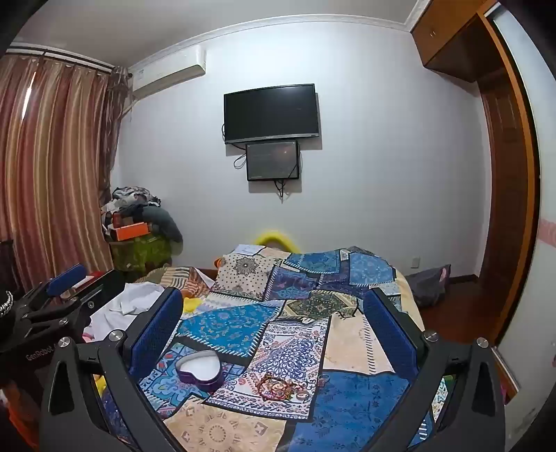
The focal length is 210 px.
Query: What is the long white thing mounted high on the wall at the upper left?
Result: an air conditioner
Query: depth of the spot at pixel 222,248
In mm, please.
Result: 1856
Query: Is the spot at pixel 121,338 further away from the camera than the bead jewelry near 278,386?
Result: no
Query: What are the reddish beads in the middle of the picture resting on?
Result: the patchwork bedspread
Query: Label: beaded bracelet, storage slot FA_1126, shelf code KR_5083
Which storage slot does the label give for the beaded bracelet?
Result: The label gives storage slot FA_1126 for the beaded bracelet.
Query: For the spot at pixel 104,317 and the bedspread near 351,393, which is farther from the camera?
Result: spot at pixel 104,317
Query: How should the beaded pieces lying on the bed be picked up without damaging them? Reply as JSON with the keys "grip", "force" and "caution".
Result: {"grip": "pinch a few beads together", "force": "gentle", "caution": "lift slowly so the string does not snag or snap"}
